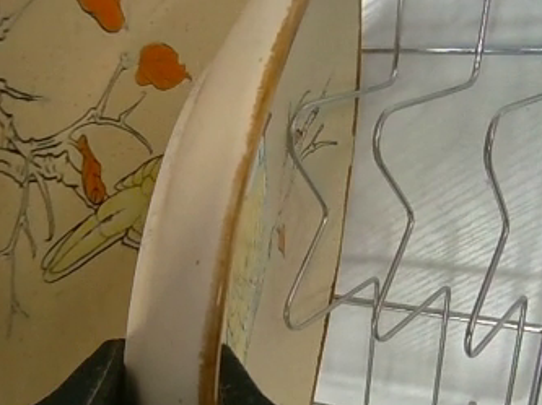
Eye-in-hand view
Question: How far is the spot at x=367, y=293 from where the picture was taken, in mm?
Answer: 308

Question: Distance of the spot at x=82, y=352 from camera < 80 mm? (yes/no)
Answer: No.

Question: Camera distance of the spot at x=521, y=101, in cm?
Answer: 27

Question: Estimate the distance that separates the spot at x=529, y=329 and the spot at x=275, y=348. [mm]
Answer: 131

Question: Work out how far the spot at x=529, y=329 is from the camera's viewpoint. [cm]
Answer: 29

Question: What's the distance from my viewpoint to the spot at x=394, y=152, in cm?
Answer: 29

